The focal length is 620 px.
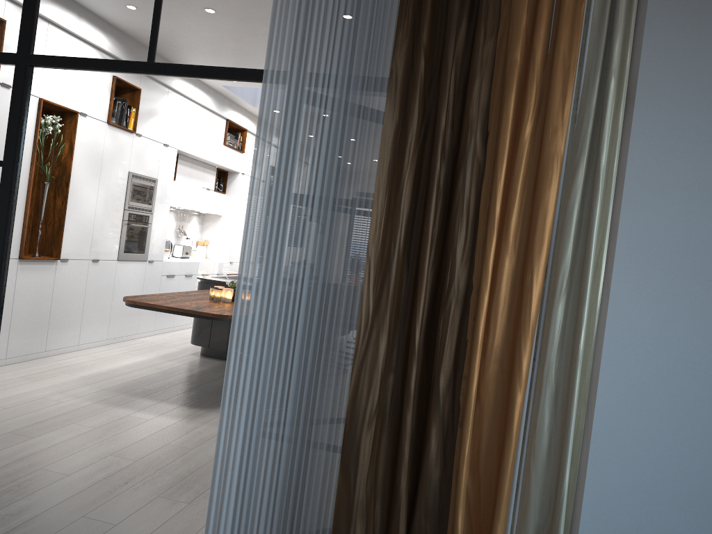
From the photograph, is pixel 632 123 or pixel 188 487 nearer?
pixel 632 123

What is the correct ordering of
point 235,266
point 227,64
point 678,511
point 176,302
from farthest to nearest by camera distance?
point 235,266 → point 176,302 → point 227,64 → point 678,511

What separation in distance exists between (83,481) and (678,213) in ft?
10.3

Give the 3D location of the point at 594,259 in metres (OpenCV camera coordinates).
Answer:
(0.83, 0.03, 2.13)

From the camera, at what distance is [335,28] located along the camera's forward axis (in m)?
2.38

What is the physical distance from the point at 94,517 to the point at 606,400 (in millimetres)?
2372

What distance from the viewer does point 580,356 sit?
2.05m

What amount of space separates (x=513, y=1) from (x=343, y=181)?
2.89ft

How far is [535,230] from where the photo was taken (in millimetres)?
2109

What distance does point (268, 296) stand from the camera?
2.40 meters

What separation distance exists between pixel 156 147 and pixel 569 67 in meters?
6.13

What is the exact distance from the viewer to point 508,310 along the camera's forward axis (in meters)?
2.16

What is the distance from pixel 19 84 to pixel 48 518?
205 centimetres

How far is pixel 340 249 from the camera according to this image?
7.69ft

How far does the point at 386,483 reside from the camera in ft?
7.15

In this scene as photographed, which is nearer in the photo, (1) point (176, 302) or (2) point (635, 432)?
(2) point (635, 432)

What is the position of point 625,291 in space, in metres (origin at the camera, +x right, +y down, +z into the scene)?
(0.94, 0.14, 2.16)

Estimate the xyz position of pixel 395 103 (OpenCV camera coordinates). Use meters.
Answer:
(0.14, -0.53, 2.20)

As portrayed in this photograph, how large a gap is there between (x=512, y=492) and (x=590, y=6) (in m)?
1.72

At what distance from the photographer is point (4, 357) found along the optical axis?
17.9ft

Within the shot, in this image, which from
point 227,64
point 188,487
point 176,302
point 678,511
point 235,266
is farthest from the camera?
point 235,266

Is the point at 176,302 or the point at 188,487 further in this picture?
the point at 176,302

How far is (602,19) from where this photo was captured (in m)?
2.13
